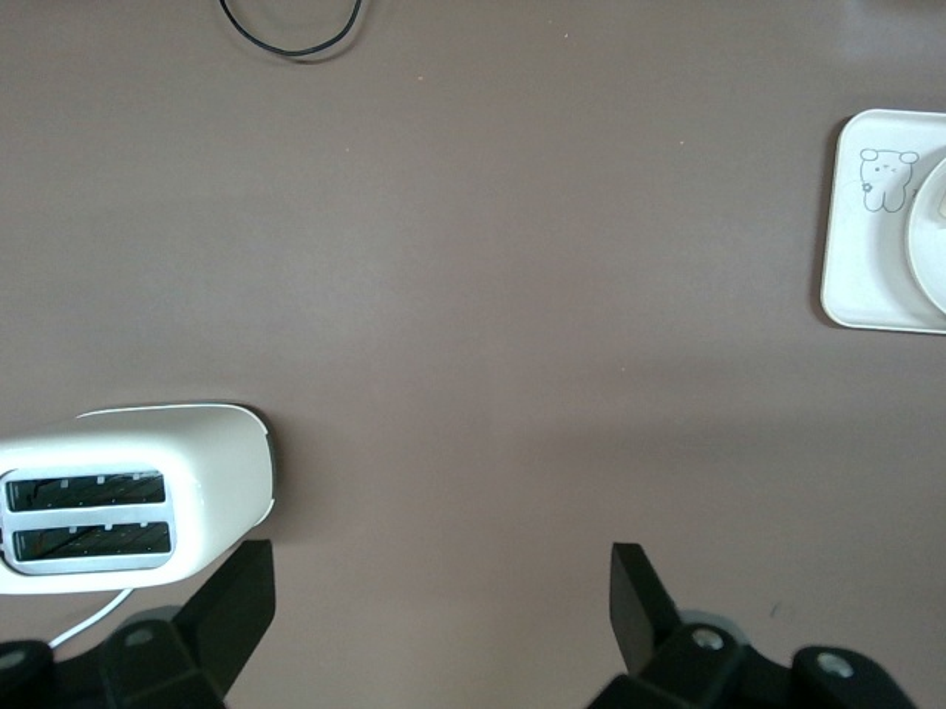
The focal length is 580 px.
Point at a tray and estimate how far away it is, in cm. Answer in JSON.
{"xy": [874, 281], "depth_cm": 59.6}
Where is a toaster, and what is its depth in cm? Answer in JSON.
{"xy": [133, 494], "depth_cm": 47.1}
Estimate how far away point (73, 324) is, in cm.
60.1
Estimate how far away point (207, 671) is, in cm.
11.9
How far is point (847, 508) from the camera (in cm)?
61.5
